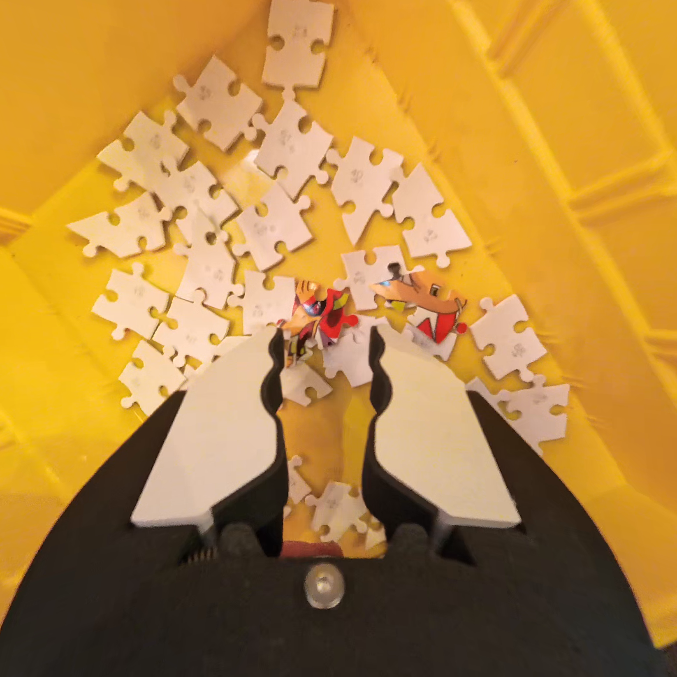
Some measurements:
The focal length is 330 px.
The camera is separated from point column 597, row 391 by 0.139 metres.
The camera is separated from point column 600, row 55 by 0.073 metres.
The camera is separated from point column 610, row 195 by 0.089 metres.
The camera is separated from point column 302, row 477 by 0.165 metres.
